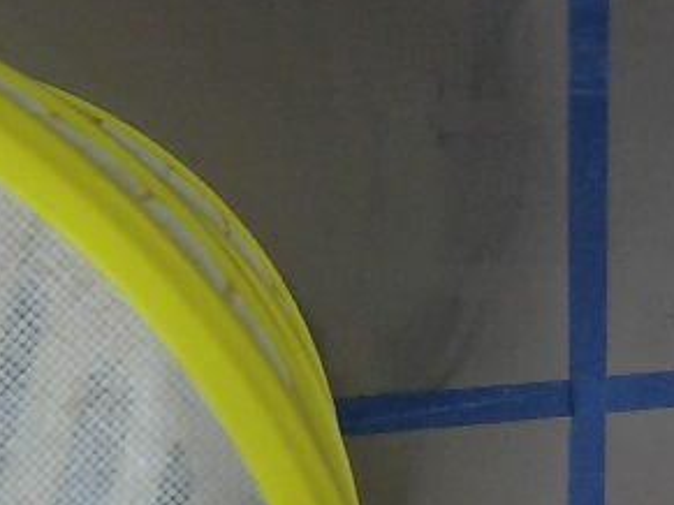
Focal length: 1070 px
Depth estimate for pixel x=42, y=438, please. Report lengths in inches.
6.1 in
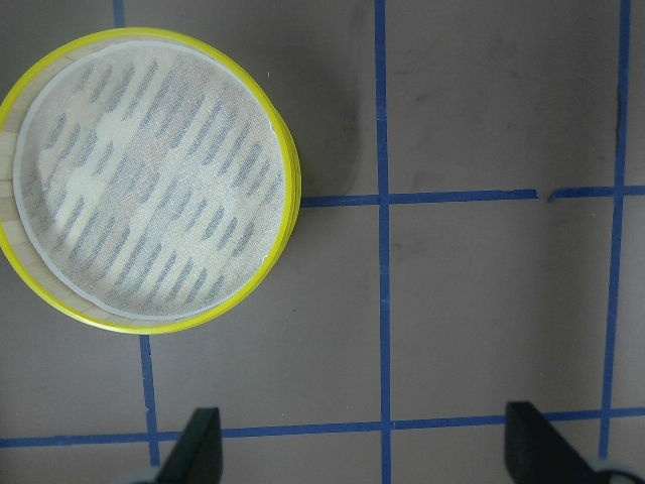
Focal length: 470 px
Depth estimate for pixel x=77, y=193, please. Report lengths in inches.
14.2 in
